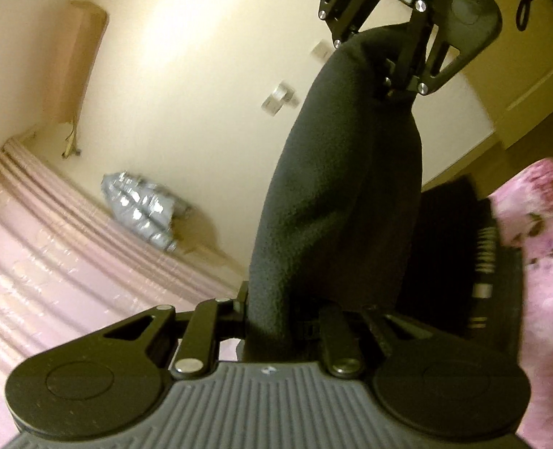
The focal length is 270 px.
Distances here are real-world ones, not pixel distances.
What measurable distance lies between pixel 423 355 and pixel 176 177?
181.6 cm

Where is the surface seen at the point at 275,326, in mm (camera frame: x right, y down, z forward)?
(0, 40, 101)

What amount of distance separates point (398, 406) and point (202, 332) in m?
0.06

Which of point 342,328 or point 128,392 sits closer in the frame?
point 128,392

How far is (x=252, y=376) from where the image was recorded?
59mm

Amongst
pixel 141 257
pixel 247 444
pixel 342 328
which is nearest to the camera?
pixel 247 444

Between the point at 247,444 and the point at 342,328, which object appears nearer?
the point at 247,444

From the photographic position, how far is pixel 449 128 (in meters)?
1.09

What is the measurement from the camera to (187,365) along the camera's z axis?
0.202 ft

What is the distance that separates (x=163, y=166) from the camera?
1666mm

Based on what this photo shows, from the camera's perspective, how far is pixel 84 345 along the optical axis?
0.197 ft

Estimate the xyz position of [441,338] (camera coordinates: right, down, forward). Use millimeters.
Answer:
(50, 34, 65)

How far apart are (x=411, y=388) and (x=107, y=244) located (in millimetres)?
2219

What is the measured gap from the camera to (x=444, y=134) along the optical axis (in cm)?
111.3

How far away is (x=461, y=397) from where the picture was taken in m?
0.04

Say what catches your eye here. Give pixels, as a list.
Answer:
- cream wall (201, 83)

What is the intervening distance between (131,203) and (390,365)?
2006mm

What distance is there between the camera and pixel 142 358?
0.200 ft
